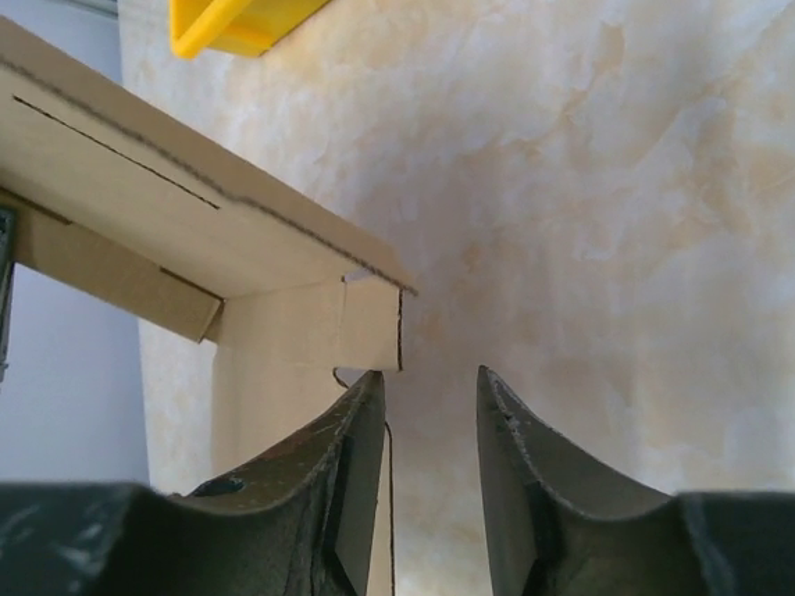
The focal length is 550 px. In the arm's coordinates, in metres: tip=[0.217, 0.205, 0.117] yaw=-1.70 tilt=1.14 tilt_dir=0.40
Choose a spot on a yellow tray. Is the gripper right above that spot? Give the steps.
Yellow tray: pixel (236, 11)
Going straight down, the gripper lands at: (625, 363)
Gap right in the image ≈ -0.228 m
Gap up in the image ≈ 0.215 m
Image right, in the arm's axes = (cos(yaw), sin(yaw)) = (cos(-1.70), sin(-1.70)) = (-0.129, -0.992)
Image up, in the arm's axes = (-sin(yaw), cos(yaw)) = (0.992, -0.129)
Move = gap right · image right + gap up · image up = -0.228 · (-0.129, -0.992) + 0.215 · (0.992, -0.129) = (0.243, 0.198) m
Target = tip + move = (0.217, 0.205) + (0.243, 0.198) = (0.460, 0.403) m
Distance to move = √(0.243² + 0.198²) = 0.313 m
Lined up (within 0.02 m)? 0.313 ≥ 0.02, so no
